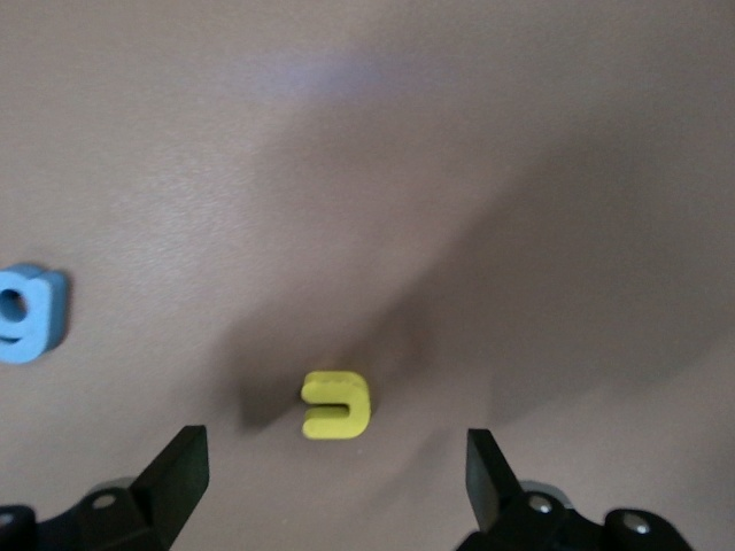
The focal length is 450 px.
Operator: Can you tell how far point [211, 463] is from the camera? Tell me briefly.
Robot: The depth is 6.7 inches.
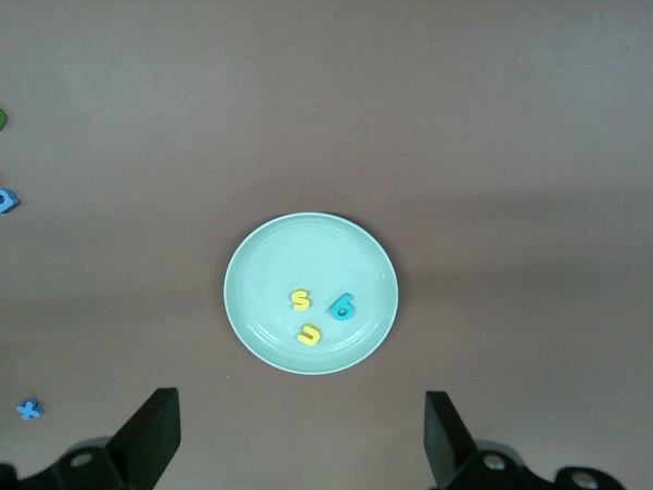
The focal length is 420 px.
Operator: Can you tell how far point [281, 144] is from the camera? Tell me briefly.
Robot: The depth is 18.0 inches.
